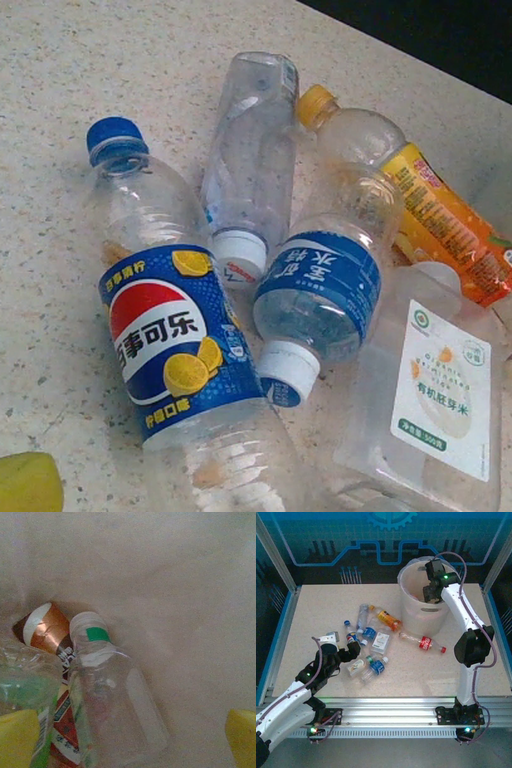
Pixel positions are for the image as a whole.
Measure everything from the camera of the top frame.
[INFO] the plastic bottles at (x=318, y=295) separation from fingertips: 6.1 inches
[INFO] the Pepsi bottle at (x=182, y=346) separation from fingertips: 4.6 inches
